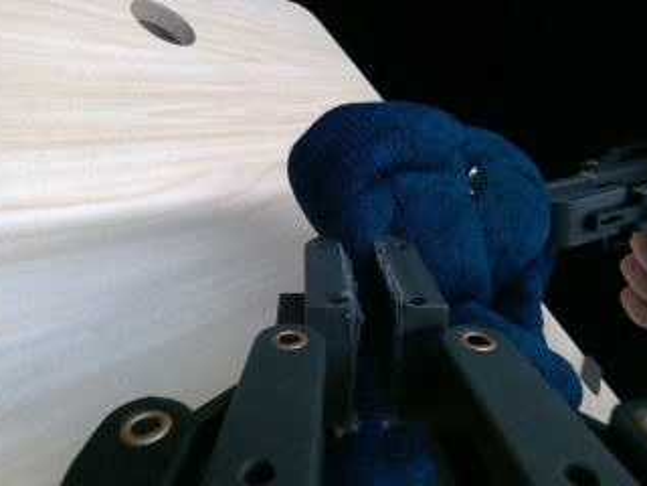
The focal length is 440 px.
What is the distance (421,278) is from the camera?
0.275 feet

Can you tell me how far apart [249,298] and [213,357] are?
4.1 cm

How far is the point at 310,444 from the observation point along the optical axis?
0.050m

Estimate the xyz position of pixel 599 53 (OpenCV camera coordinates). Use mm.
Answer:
(637, -437, 1014)

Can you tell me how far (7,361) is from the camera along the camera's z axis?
153 mm

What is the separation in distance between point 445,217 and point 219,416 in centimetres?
8.0

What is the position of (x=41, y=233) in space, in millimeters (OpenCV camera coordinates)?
(-121, -4, 185)

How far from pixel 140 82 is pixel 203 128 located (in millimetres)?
47

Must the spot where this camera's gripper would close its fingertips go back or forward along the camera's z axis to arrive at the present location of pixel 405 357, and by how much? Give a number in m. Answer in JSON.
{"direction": "back", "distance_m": 0.036}

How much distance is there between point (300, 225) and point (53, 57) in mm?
172

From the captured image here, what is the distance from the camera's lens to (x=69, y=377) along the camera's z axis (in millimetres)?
162

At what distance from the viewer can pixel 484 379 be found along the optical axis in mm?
60

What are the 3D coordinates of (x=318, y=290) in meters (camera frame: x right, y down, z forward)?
(-0.001, 0.009, 0.082)

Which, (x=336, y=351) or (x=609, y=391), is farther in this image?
(x=609, y=391)

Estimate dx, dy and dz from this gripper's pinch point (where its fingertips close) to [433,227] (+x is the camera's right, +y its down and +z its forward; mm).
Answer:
(21, -12, 2)

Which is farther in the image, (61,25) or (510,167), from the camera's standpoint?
(61,25)

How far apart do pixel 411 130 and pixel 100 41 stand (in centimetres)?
25.1

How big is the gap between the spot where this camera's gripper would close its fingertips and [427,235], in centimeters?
2.1

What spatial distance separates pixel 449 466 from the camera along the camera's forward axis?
0.067 m

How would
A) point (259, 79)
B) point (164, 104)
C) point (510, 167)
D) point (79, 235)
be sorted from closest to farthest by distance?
point (510, 167), point (79, 235), point (164, 104), point (259, 79)

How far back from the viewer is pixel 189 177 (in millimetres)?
256

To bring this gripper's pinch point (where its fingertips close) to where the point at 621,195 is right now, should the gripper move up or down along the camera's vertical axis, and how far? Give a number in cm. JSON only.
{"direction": "up", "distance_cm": 2.9}

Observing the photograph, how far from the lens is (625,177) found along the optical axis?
0.764 feet

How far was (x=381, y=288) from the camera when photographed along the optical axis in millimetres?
88

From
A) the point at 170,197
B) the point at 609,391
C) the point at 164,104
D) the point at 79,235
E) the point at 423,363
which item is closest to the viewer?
the point at 423,363

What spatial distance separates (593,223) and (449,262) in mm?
124

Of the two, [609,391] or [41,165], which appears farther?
[609,391]
